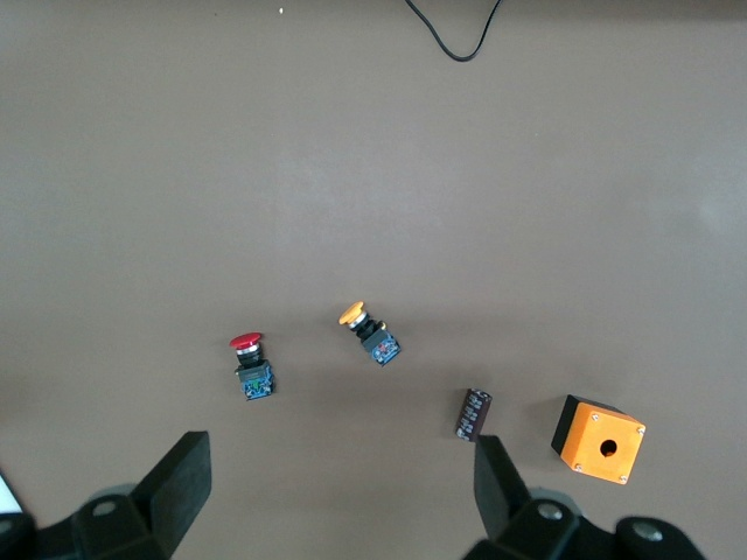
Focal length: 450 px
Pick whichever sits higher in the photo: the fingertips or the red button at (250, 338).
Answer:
the red button at (250, 338)
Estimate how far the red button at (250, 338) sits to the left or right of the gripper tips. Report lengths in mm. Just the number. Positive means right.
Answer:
-141
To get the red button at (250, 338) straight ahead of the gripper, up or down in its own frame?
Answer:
down
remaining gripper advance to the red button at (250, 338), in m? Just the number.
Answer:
0.390
